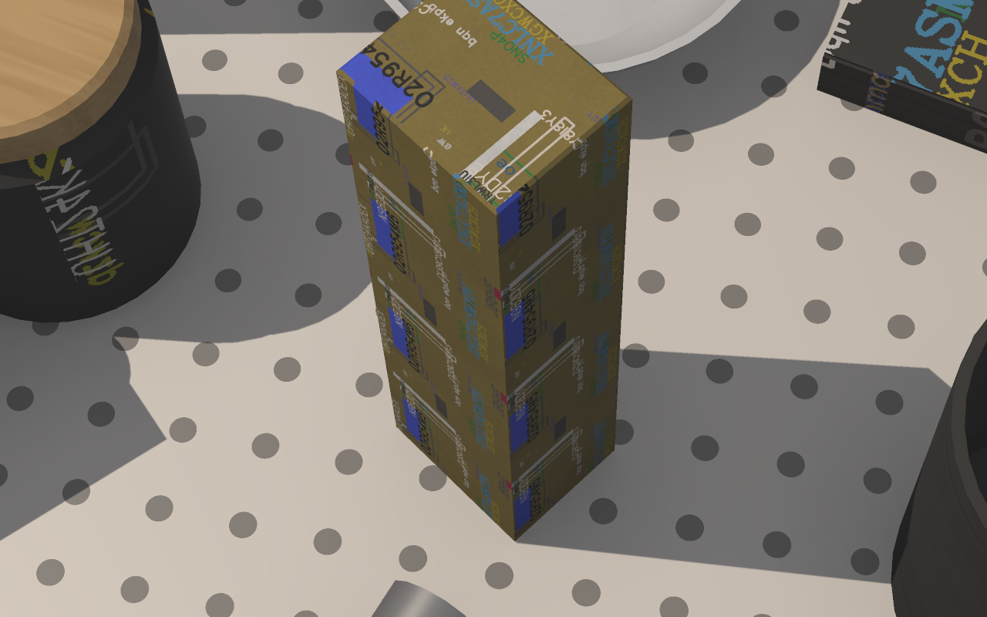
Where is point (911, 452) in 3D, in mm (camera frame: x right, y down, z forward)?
(112, 38, 600)

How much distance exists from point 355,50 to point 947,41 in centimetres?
17.1

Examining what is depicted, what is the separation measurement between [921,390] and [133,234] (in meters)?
0.22

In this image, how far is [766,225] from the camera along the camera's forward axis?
632 millimetres

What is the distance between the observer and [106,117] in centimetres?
55.5

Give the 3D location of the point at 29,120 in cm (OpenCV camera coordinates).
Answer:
(-11.1, -4.5, 53.7)

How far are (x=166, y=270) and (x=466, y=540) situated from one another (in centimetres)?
11.5

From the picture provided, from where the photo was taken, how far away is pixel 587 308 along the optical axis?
0.51 metres

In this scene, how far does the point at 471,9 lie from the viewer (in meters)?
0.45

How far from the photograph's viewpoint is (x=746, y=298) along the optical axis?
0.62 meters

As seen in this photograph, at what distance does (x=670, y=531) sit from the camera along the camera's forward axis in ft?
1.94

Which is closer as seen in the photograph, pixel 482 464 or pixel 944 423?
pixel 944 423

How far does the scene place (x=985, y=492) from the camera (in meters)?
0.59

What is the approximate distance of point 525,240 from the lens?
45.1 cm

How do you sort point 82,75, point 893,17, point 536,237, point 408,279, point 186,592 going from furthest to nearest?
point 893,17, point 186,592, point 82,75, point 408,279, point 536,237

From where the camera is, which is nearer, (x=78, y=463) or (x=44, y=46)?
(x=44, y=46)

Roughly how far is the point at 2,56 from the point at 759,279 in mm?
216
